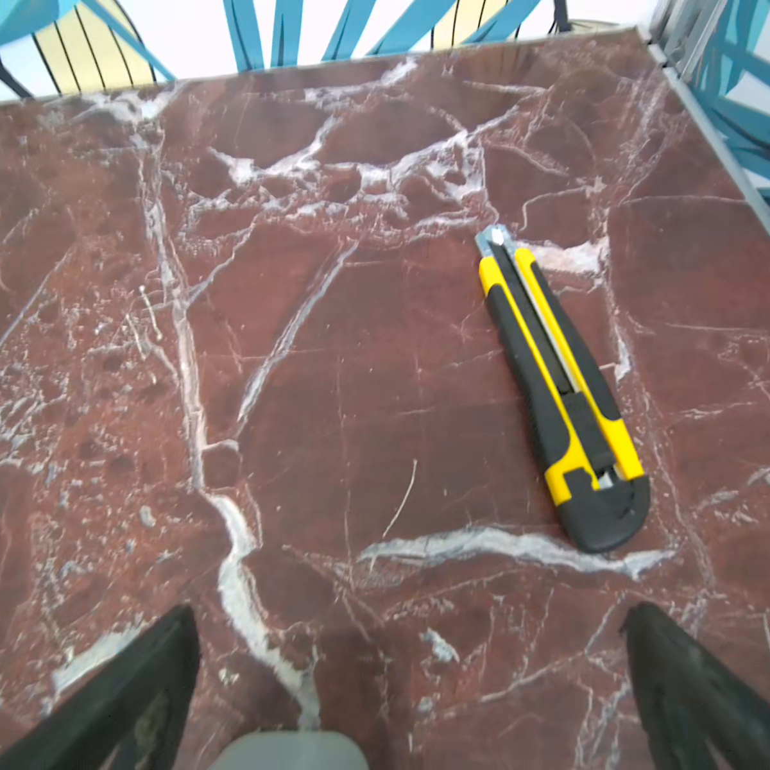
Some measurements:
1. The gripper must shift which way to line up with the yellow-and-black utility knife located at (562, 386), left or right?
right
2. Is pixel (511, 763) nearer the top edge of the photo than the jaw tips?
no
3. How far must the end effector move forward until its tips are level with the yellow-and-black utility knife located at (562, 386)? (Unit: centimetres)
11.1
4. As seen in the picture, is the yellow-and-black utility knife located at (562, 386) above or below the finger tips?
above
